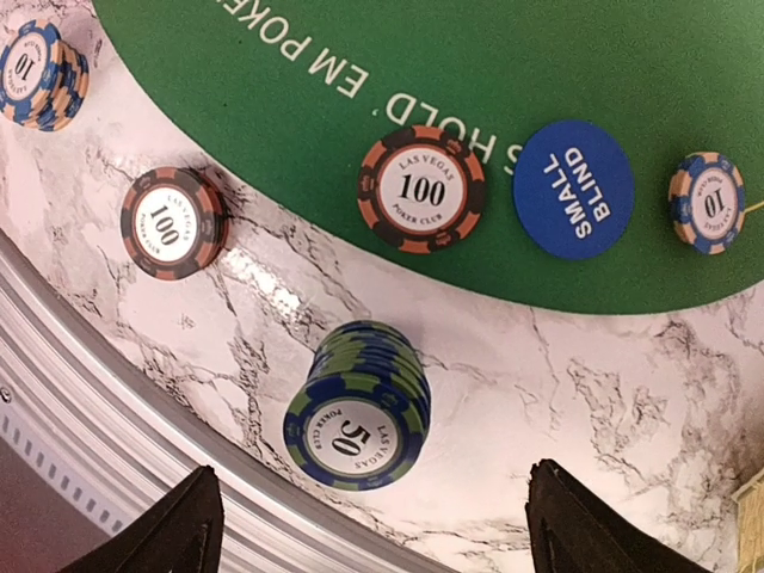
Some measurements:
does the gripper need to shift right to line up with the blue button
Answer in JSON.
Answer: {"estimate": true}
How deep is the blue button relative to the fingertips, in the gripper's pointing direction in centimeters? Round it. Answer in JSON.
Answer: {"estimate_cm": 7}
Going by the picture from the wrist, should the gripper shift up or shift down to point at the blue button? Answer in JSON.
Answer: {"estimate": "up"}
